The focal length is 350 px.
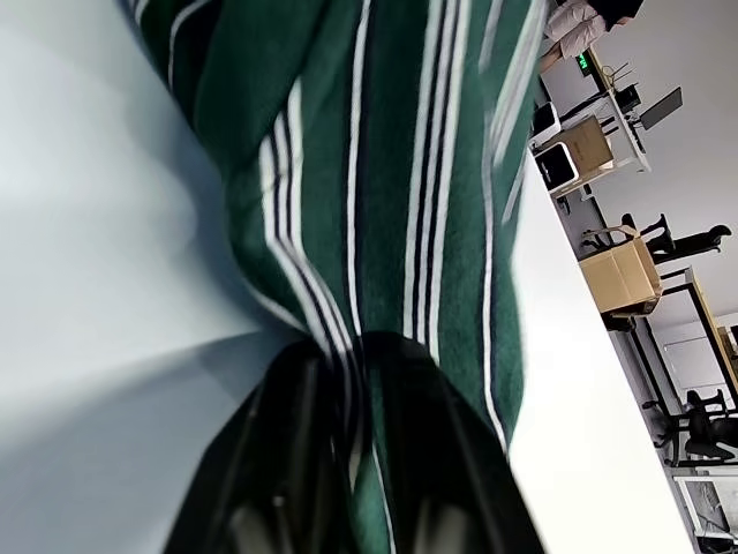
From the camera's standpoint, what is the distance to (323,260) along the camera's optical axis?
0.307 ft

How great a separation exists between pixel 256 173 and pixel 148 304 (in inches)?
1.64

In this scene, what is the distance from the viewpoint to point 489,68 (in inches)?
4.31

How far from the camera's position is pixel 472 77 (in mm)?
105

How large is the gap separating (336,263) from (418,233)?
0.027 meters

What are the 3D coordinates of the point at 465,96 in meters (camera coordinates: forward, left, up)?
(0.105, -0.029, 0.061)

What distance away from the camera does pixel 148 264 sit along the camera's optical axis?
0.287ft

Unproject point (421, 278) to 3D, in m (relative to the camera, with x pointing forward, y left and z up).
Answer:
(0.107, -0.017, 0.006)

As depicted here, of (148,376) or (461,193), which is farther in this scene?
(461,193)

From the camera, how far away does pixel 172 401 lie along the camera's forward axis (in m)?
0.083

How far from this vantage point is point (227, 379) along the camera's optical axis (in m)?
0.091

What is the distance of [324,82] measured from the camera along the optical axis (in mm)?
90

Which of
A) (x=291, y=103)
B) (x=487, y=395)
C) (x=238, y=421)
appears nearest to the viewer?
(x=238, y=421)

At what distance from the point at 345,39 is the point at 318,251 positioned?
53 millimetres

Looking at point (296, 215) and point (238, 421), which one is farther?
point (296, 215)

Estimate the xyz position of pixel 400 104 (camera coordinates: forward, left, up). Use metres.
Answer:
(0.097, -0.009, 0.054)

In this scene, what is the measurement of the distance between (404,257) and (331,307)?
28 mm

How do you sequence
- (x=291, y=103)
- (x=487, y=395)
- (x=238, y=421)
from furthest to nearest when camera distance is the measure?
(x=487, y=395) > (x=291, y=103) > (x=238, y=421)

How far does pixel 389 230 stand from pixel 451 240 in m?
0.022

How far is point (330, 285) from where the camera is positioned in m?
0.093

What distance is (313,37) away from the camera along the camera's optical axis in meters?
0.086

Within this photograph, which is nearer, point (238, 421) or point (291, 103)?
point (238, 421)
